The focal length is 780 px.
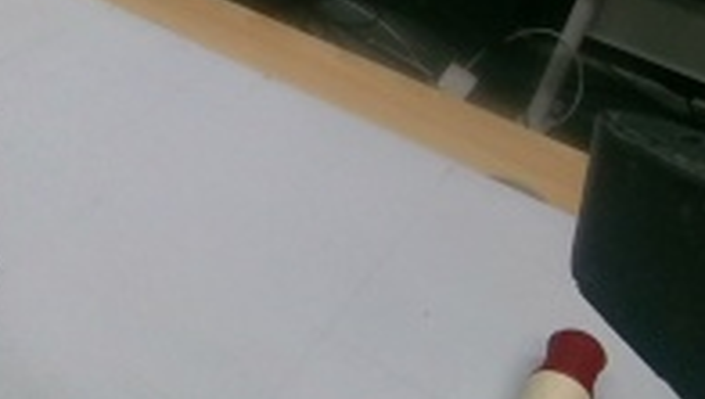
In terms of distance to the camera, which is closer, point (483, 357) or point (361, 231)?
point (483, 357)

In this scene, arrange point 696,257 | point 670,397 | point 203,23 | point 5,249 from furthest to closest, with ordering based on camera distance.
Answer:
1. point 203,23
2. point 670,397
3. point 5,249
4. point 696,257

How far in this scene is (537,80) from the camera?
70.21 inches

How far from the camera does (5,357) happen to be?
276 millimetres

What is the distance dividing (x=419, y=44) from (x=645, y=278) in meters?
1.894

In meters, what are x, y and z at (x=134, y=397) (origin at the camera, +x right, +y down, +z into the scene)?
(-0.078, 0.071, 0.278)

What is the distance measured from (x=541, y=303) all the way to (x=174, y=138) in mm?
191

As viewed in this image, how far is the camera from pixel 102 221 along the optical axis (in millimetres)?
340

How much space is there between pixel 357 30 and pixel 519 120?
481mm

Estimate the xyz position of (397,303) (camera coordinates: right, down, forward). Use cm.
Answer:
(1.8, 4.4, 34.5)

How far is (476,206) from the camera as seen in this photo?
0.410 m

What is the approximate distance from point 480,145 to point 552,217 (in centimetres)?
8.4

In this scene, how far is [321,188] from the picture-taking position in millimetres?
394

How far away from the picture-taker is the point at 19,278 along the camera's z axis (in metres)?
0.304

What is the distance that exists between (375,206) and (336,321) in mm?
80

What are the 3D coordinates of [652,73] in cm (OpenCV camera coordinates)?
(65.0, -28.3, 183.5)

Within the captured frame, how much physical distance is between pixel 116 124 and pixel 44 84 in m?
0.053

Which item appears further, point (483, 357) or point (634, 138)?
point (483, 357)

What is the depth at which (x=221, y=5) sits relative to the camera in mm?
555

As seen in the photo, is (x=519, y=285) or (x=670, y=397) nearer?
(x=670, y=397)

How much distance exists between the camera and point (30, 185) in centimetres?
34.5

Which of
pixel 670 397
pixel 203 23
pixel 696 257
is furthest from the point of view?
pixel 203 23

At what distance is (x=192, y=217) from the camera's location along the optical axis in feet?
1.165
